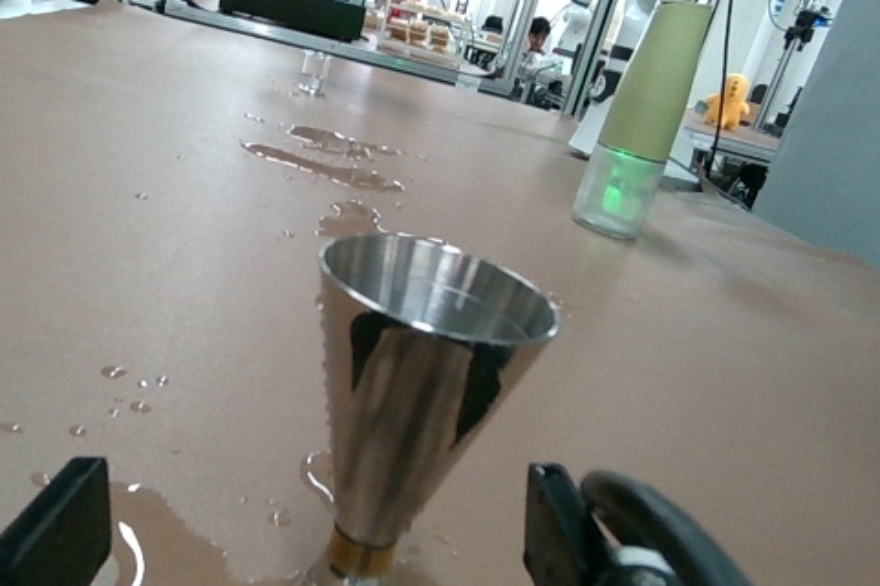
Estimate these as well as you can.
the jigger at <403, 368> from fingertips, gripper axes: right: 1.7 cm, then up: 4.2 cm, then back: 3.9 cm
